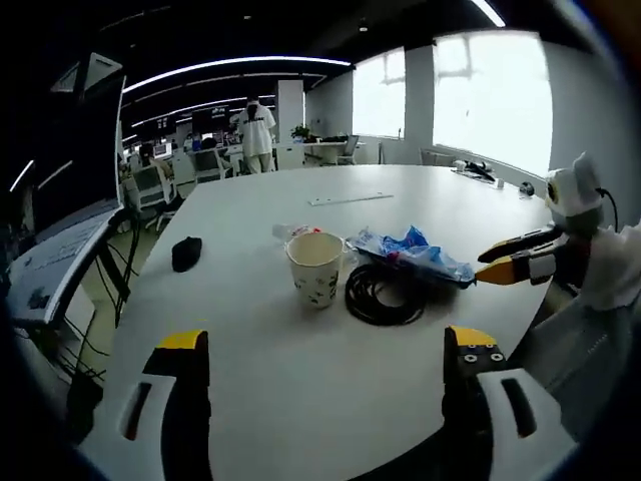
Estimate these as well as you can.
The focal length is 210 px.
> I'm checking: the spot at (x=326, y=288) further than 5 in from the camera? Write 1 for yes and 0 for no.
1
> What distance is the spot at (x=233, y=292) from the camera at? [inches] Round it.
11 in
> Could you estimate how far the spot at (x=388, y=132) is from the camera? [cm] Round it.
350 cm
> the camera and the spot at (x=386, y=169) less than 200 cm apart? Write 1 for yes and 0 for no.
1
